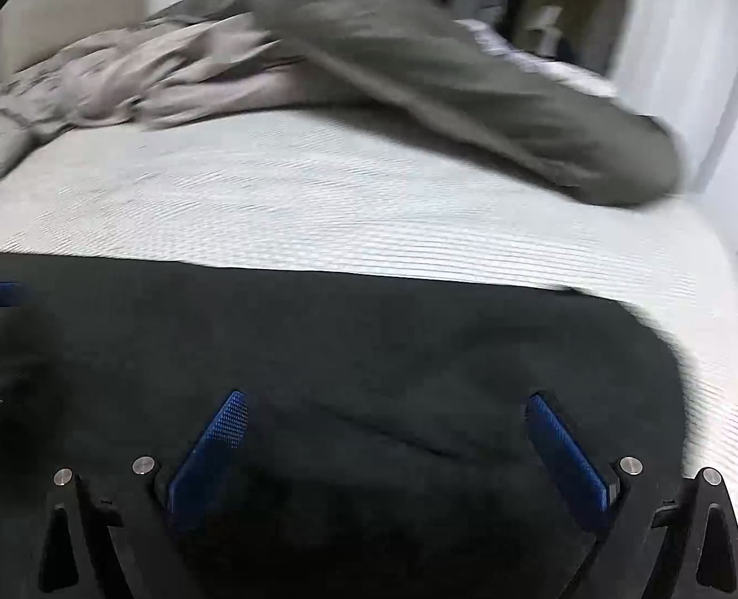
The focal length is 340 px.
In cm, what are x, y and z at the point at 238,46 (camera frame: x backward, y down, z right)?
(-47.1, -47.3, -25.1)

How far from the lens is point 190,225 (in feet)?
0.90

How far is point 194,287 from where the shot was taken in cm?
20.8

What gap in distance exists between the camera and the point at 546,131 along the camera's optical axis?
377 millimetres

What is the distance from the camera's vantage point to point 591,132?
358 mm

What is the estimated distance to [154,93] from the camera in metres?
0.49

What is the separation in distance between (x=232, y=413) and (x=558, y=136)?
0.49 meters

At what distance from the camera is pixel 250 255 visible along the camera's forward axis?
249mm

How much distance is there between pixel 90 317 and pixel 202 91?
1.696 feet

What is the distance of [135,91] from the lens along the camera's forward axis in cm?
48.5

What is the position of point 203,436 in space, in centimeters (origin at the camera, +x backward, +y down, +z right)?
(-7.5, 3.5, -4.3)

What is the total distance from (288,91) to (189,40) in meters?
0.29

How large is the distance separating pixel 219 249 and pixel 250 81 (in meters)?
0.43

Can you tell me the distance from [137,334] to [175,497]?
0.531ft

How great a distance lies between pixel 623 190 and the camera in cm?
38.5

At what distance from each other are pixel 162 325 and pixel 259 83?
509 millimetres

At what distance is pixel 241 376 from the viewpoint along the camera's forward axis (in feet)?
0.54

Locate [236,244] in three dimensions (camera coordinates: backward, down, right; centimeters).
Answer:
(-25.7, -4.4, -10.7)
